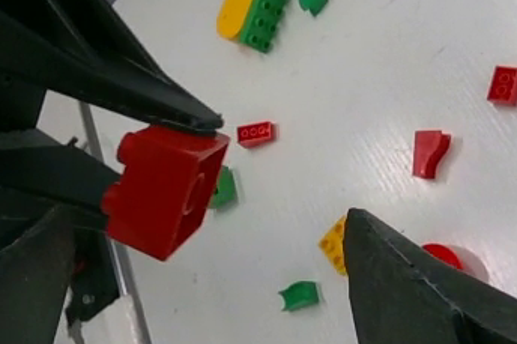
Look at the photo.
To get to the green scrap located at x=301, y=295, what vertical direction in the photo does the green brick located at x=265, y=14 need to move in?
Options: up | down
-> down
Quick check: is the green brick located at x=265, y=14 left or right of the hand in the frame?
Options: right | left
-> right
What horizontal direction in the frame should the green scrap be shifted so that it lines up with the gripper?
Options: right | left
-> left
